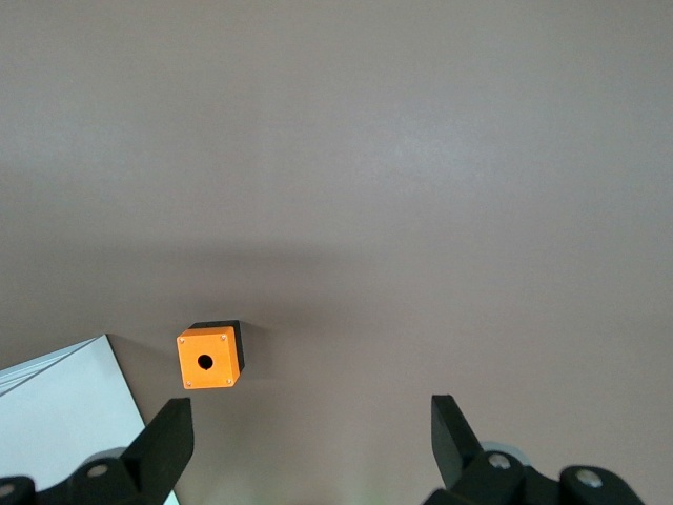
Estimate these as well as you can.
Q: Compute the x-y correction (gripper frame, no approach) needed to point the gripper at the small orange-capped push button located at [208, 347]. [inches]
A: 6.4 inches left, 4.4 inches down
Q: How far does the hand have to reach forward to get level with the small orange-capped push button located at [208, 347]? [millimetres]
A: 382 millimetres
